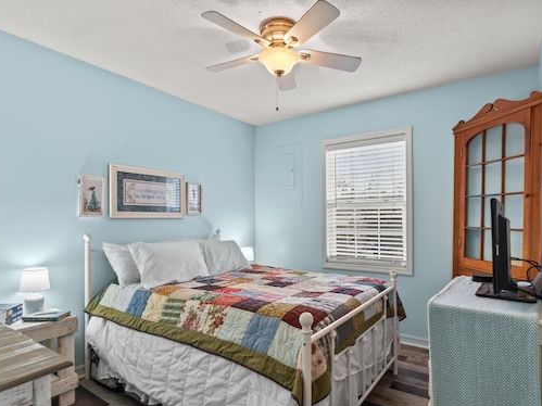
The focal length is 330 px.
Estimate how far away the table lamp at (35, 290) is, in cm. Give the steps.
Edges: (32, 266), (36, 312)
Real span: about 31.6 cm
Apparent span = sqrt((36 - 32)^2 + (312 - 266)^2) = 46 px
Distance = focal length * real span / apparent span = 330 * 31.6 / 46 = 226.7 cm
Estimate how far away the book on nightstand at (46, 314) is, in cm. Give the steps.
Edges: (22, 316), (70, 314)
Real span: about 32.4 cm
Apparent span = sqrt((70 - 22)^2 + (316 - 314)^2) = 48 px
Distance = focal length * real span / apparent span = 330 * 32.4 / 48 = 222.8 cm
